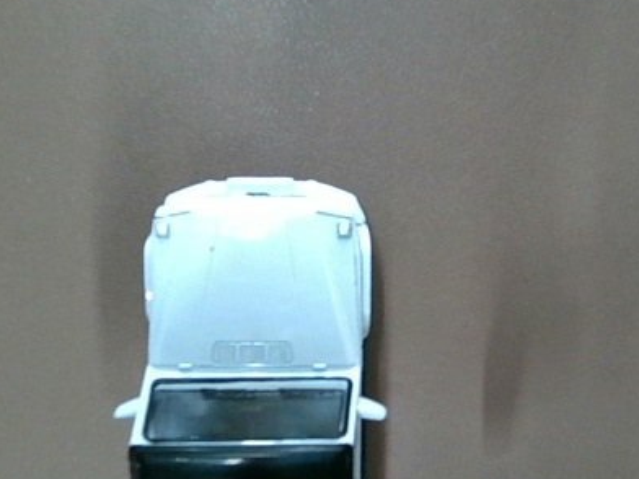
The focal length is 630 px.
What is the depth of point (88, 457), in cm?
17.0
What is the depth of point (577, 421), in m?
0.17
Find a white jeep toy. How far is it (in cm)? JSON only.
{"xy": [260, 409], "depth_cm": 12.9}
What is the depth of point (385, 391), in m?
0.17
